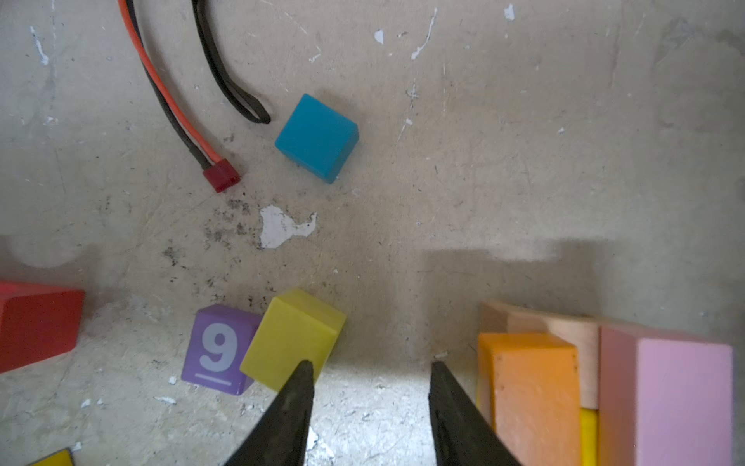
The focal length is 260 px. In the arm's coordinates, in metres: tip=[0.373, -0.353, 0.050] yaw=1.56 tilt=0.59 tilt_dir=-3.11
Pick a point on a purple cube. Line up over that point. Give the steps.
Purple cube: pixel (219, 348)
Where the gripper would land: (370, 349)
Offset right in the image ~ -0.067 m
Offset up in the image ~ 0.004 m
Image right, in the arm's axes = (cos(yaw), sin(yaw)) = (cos(1.56), sin(1.56)) = (0.011, 1.000)
Image up, in the arm's axes = (-sin(yaw), cos(yaw)) = (-1.000, 0.011)
Move = offset right * image right + offset up * image up = -0.067 * (0.011, 1.000) + 0.004 * (-1.000, 0.011) = (-0.005, -0.067) m
Goal = tip + move = (0.373, -0.353) + (-0.005, -0.067) = (0.368, -0.420) m
Length of the move = sqrt((-0.005)**2 + (-0.067)**2) = 0.067 m
Already lined up (within 0.02 m)? 0.067 >= 0.02, so no
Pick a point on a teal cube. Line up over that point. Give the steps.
Teal cube: pixel (316, 137)
Where the gripper would land: (370, 349)
Offset right in the image ~ -0.025 m
Offset up in the image ~ 0.095 m
Image right, in the arm's axes = (cos(yaw), sin(yaw)) = (cos(1.56), sin(1.56)) = (0.011, 1.000)
Image up, in the arm's axes = (-sin(yaw), cos(yaw)) = (-1.000, 0.011)
Move = offset right * image right + offset up * image up = -0.025 * (0.011, 1.000) + 0.095 * (-1.000, 0.011) = (-0.095, -0.024) m
Goal = tip + move = (0.373, -0.353) + (-0.095, -0.024) = (0.278, -0.377) m
Length of the move = sqrt((-0.095)**2 + (-0.024)**2) = 0.098 m
Already lined up (within 0.02 m)? 0.098 >= 0.02, so no
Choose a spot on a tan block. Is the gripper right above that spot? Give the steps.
Tan block: pixel (565, 335)
Where the gripper would land: (370, 349)
Offset right in the image ~ 0.075 m
Offset up in the image ~ 0.014 m
Image right, in the arm's axes = (cos(yaw), sin(yaw)) = (cos(1.56), sin(1.56)) = (0.011, 1.000)
Image up, in the arm's axes = (-sin(yaw), cos(yaw)) = (-1.000, 0.011)
Move = offset right * image right + offset up * image up = 0.075 * (0.011, 1.000) + 0.014 * (-1.000, 0.011) = (-0.013, 0.075) m
Goal = tip + move = (0.373, -0.353) + (-0.013, 0.075) = (0.360, -0.278) m
Length of the move = sqrt((-0.013)**2 + 0.075**2) = 0.076 m
Lined up (within 0.02 m)? 0.076 >= 0.02, so no
